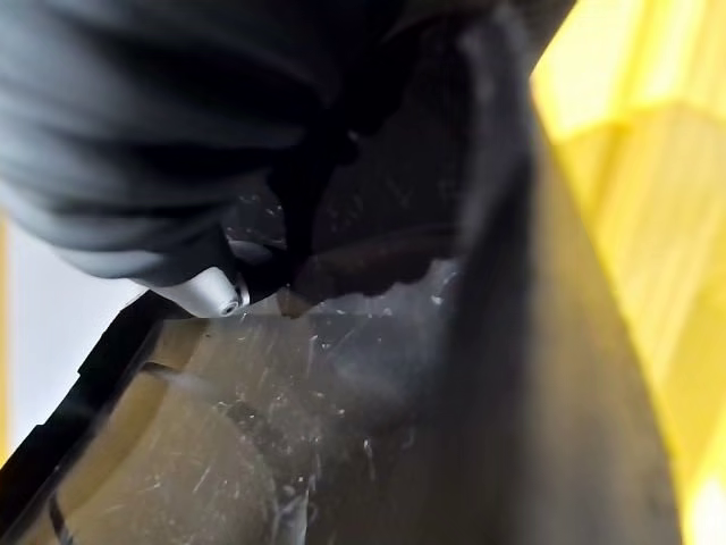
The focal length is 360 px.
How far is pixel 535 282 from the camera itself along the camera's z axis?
4.15 inches

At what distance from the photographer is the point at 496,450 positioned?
0.09 m

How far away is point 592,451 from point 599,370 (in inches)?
1.01

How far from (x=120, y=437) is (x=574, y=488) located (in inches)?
6.56

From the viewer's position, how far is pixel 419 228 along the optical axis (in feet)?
0.40

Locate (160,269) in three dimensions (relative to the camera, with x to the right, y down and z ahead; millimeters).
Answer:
(-42, -5, 81)

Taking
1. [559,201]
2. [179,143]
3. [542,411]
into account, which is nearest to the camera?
[179,143]

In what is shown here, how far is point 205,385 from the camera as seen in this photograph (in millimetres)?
146

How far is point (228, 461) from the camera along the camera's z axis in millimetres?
127

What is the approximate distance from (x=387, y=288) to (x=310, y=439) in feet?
0.18

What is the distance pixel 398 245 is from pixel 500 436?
0.07 metres

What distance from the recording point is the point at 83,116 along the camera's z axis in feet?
0.16

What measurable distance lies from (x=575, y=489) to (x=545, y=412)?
1.8cm

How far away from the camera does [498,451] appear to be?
0.298ft

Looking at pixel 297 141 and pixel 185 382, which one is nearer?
pixel 297 141

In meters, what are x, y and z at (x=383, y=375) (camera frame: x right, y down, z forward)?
(0.012, 0.028, 0.115)

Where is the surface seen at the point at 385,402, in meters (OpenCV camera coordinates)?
(0.012, 0.035, 0.111)

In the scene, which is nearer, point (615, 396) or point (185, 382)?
point (615, 396)

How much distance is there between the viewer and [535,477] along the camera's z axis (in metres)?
0.09

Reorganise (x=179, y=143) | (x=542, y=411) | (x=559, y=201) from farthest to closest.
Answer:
(x=559, y=201) > (x=542, y=411) > (x=179, y=143)

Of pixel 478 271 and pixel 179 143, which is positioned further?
pixel 478 271

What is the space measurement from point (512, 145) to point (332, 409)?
104mm

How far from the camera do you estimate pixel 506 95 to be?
0.12 meters
